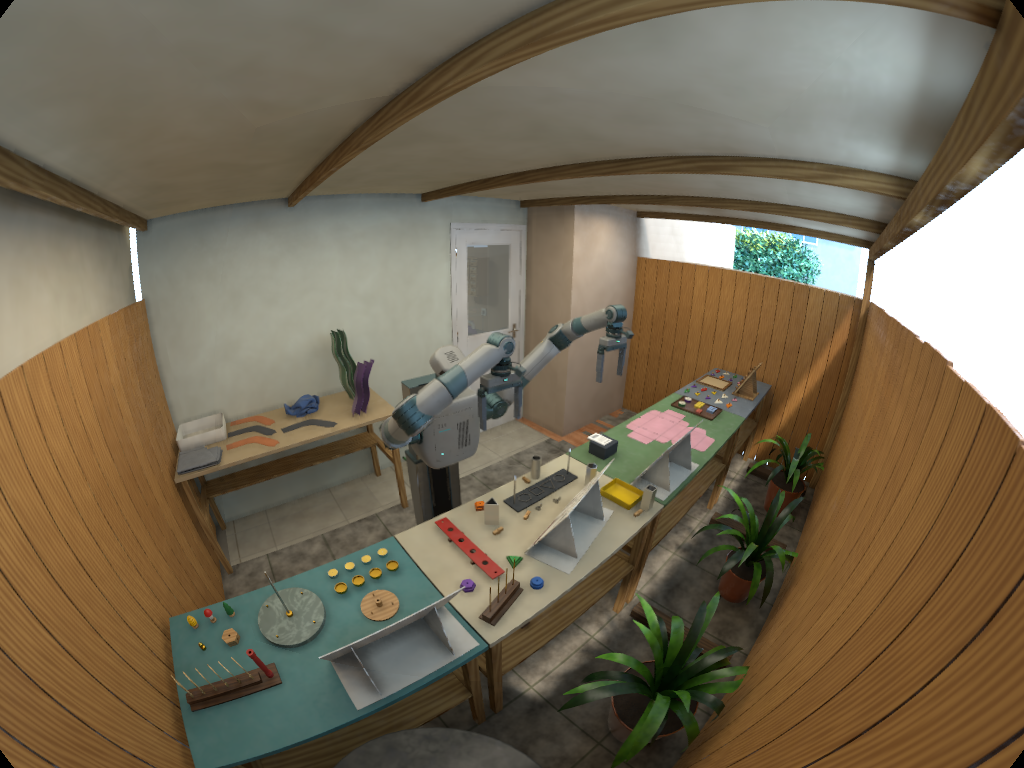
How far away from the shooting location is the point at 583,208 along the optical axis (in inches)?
120.80

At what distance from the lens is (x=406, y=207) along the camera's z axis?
264.4cm

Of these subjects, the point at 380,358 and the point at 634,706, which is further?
the point at 380,358

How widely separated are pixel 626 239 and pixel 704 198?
5.172 ft

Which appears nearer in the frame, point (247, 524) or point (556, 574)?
point (556, 574)

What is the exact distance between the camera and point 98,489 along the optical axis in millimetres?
657

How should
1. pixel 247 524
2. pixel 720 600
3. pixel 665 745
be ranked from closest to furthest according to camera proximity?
pixel 665 745, pixel 720 600, pixel 247 524

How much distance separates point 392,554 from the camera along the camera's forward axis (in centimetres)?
128.6

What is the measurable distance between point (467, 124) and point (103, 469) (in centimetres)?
172.2

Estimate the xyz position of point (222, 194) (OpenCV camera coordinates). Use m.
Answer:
(-1.573, -1.029, 1.454)

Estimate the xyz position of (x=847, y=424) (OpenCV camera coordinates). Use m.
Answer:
(2.370, 0.286, 1.930)

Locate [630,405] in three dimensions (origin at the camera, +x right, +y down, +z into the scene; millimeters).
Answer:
(1420, 258, 4391)

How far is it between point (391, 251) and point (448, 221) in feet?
1.867

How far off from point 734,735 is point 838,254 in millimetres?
17342

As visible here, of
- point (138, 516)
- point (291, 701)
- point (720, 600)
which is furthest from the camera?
point (720, 600)

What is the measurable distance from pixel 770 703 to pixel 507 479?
2.652 metres

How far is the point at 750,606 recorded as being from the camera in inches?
68.33

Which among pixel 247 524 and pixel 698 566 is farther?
pixel 247 524

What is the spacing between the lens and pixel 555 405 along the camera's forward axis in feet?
12.405

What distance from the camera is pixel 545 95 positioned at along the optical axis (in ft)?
2.528

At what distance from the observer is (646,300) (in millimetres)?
3884

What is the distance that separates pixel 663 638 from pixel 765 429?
9.032 ft

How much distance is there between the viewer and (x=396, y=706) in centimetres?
98.4
